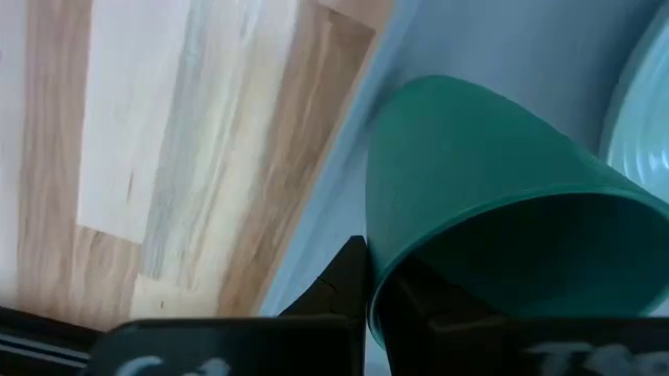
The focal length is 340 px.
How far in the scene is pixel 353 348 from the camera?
0.040m

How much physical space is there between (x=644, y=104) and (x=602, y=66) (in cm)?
3.6

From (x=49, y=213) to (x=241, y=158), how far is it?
0.146 m

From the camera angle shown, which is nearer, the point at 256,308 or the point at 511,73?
the point at 511,73

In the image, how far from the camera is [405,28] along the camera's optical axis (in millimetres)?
157

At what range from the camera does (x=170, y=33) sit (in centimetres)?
17.6

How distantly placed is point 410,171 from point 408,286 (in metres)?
0.039

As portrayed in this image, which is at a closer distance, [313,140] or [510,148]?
[510,148]

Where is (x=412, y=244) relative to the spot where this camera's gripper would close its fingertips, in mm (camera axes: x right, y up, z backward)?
(7, 7, 33)

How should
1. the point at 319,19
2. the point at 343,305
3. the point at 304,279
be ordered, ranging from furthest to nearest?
the point at 304,279 > the point at 319,19 > the point at 343,305

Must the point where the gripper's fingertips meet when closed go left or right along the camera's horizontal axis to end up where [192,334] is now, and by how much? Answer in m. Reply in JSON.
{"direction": "left", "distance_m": 0.025}

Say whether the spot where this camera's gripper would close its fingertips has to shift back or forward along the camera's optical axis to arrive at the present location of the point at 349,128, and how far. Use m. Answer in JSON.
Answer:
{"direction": "forward", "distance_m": 0.077}

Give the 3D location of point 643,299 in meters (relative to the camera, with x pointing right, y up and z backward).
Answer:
(0.087, -0.031, -0.095)

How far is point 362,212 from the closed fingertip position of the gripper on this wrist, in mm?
114

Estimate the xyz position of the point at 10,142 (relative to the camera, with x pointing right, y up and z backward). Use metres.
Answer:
(-0.201, 0.030, -0.206)

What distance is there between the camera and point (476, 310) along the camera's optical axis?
60 mm

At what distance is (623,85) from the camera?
7.19 inches

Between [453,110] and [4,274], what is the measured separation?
0.344 meters

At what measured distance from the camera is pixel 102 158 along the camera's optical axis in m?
0.210

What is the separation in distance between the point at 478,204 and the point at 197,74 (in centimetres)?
17.0

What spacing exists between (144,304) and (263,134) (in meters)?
0.184

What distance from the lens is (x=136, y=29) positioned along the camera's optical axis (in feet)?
0.573

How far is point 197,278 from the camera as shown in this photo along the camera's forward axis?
0.848 ft

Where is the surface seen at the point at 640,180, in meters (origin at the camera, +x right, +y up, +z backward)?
(0.187, 0.007, -0.207)

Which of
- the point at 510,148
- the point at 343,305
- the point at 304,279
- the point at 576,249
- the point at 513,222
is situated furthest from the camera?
the point at 304,279

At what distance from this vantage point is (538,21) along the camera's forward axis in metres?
0.169

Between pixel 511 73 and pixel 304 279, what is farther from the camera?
pixel 304 279
